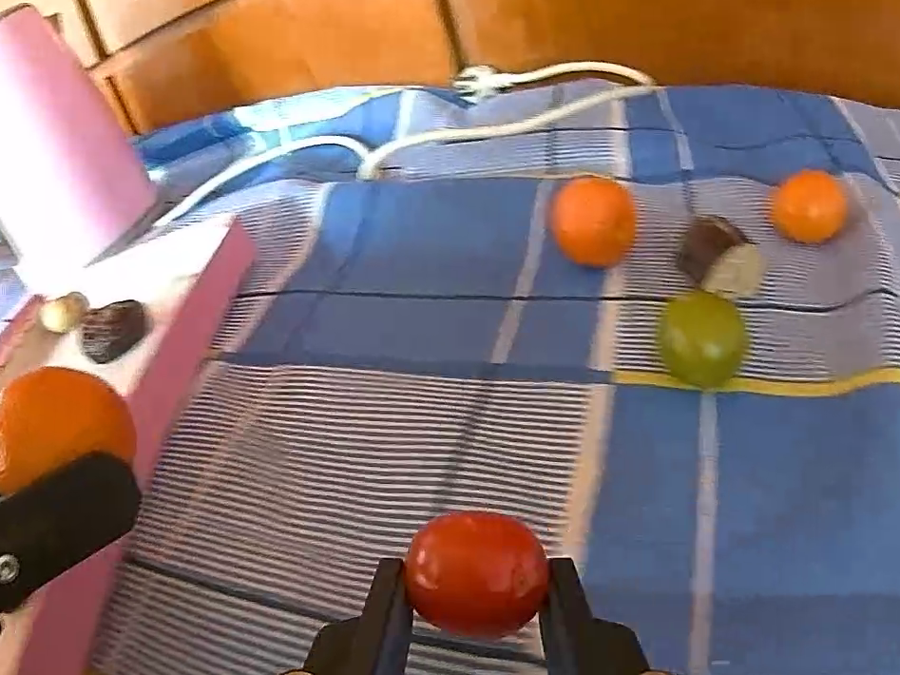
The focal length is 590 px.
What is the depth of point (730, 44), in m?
0.35
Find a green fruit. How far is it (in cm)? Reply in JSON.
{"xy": [705, 340], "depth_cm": 17.9}
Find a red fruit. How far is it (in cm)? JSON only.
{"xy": [473, 571], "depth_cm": 10.6}
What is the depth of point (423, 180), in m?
0.34
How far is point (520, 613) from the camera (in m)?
0.11
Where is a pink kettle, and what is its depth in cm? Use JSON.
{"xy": [50, 168], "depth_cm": 32.2}
